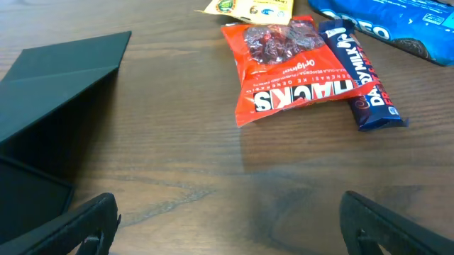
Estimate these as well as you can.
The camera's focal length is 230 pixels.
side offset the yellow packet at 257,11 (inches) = 1.4 to the right
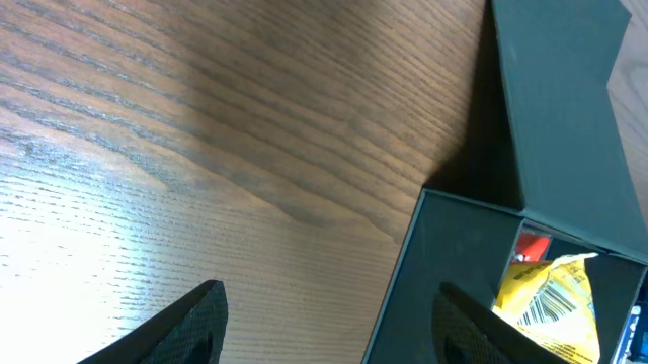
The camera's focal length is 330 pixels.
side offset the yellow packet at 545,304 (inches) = 5.4 to the right
